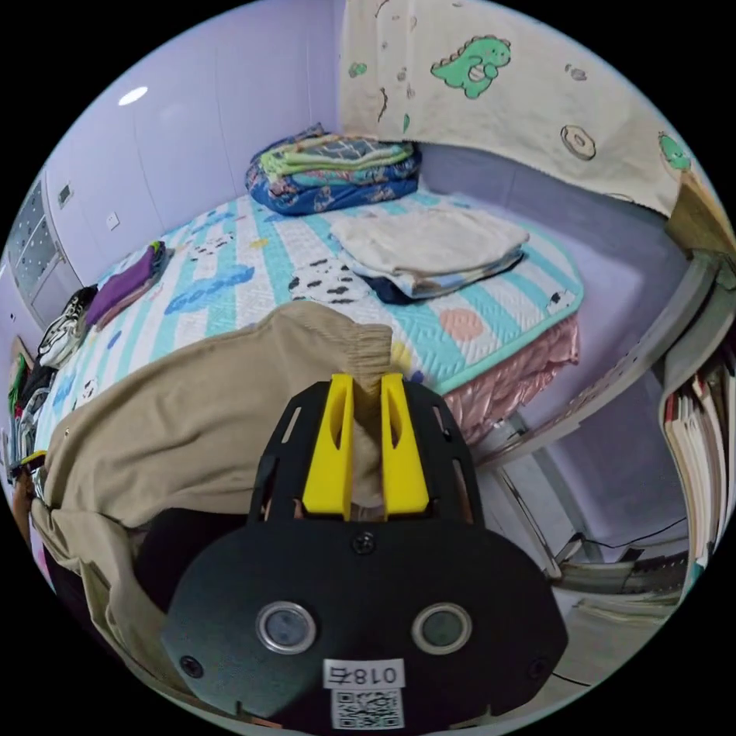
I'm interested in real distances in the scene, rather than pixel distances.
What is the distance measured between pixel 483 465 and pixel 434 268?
1.970ft

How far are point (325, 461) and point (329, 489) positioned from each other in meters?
0.01

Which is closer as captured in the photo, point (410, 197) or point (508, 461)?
point (508, 461)

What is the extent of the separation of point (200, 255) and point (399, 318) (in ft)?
2.37

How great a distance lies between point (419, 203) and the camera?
26.26 inches

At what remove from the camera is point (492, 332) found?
1.026ft

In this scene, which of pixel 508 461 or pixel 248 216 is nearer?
pixel 508 461

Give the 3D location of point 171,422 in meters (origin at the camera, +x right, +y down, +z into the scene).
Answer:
(-0.262, 0.069, 0.215)

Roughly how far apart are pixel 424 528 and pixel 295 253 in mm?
574

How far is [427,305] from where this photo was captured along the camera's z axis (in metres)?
0.33

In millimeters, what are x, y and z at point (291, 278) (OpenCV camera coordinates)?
(-157, -184, 415)

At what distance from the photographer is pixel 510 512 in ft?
1.84

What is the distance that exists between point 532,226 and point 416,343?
1.905ft

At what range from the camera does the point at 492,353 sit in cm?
30.0

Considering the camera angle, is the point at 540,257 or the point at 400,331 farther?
the point at 540,257

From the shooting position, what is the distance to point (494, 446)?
74.4 cm

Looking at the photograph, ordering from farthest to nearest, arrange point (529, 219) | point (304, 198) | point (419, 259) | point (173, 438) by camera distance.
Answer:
point (304, 198) → point (529, 219) → point (419, 259) → point (173, 438)

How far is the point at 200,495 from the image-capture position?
0.19 metres

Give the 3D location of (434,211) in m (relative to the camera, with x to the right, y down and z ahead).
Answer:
(0.179, -0.421, 0.490)

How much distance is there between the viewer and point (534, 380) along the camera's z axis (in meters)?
0.54

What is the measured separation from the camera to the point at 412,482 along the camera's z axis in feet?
0.21

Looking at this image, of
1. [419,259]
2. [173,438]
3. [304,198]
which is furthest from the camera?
[304,198]

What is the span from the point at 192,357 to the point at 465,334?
1.324 feet
